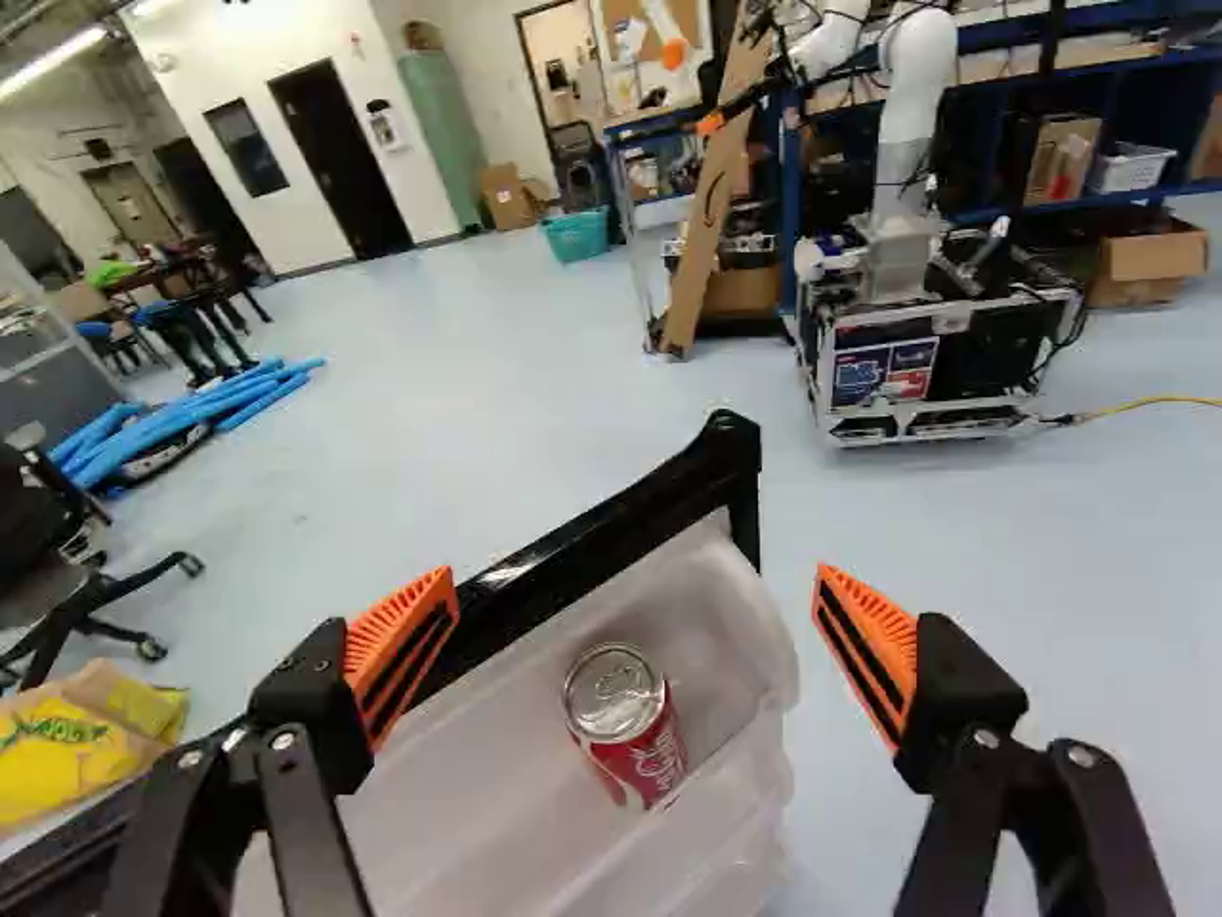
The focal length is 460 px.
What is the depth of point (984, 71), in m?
1.297
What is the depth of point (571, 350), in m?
2.447
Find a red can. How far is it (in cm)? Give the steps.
Location: (621, 717)
Opposite edges: (584, 750), (669, 695)
Span in pixels = √((669 − 584)² + (750 − 695)²) = 101 px
Real span ≈ 5.1 cm
Depth = focal length × real span / span in pixels = 460 × 5.1 / 101 = 23.2 cm
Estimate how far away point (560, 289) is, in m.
3.320
